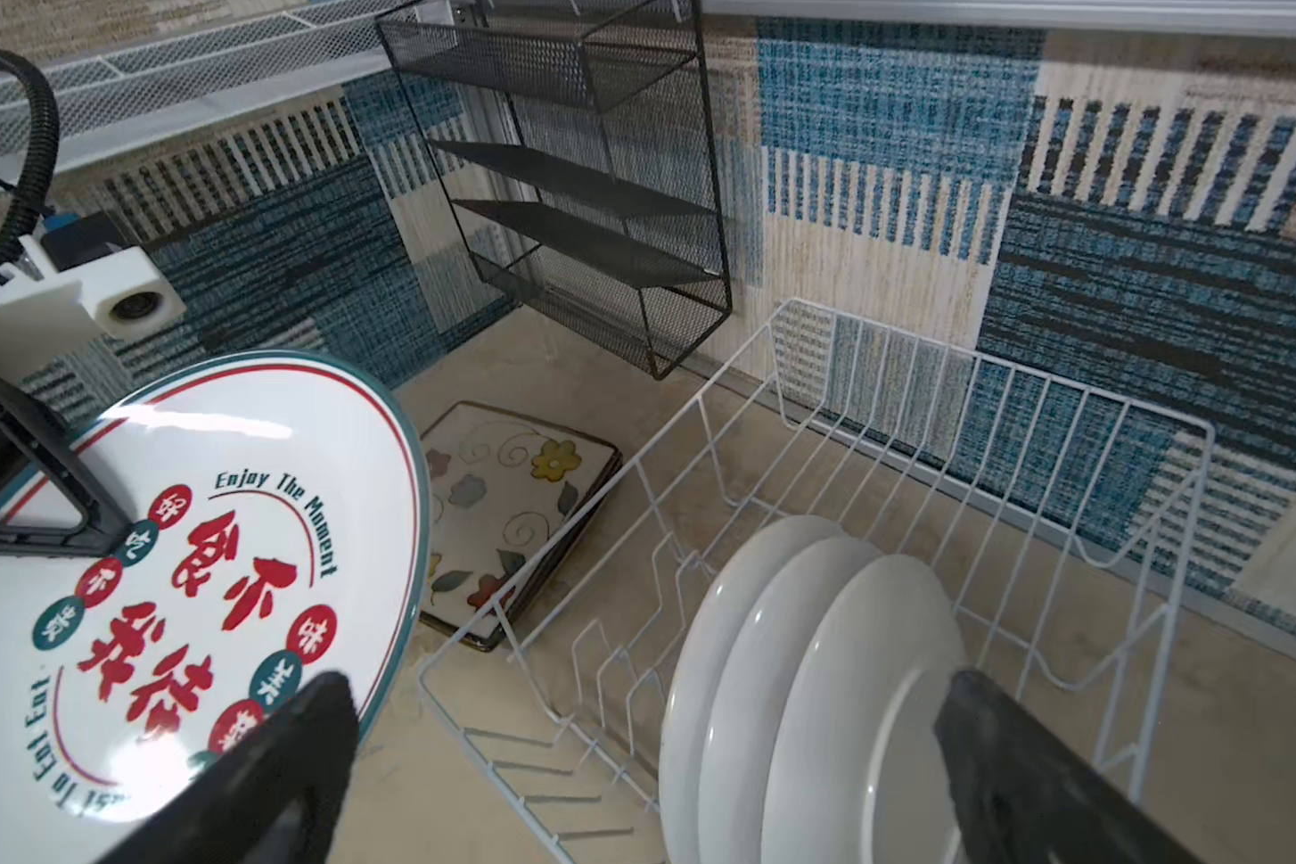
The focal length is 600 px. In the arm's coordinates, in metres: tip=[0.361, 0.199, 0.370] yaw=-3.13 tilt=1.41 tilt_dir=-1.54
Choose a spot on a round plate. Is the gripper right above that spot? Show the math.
Round plate: pixel (127, 612)
Where the gripper would land: below the picture
Error right in the picture ≈ -0.213 m
Error up in the picture ≈ 0.087 m
Picture right, in the arm's axes = (cos(yaw), sin(yaw)) = (cos(-3.13), sin(-3.13)) = (-1.000, -0.012)
Picture up, in the arm's axes = (-sin(yaw), cos(yaw)) = (0.012, -1.000)
Move = error right × picture right + error up × picture up = -0.213 × (-1.000, -0.012) + 0.087 × (0.012, -1.000) = (0.214, -0.084) m
New position = tip + move = (0.361, 0.199) + (0.214, -0.084) = (0.575, 0.115) m
Length of the move = √(0.214² + (-0.084)²) = 0.230 m
Lined up (within 0.02 m)? 0.230 ≥ 0.02, so no
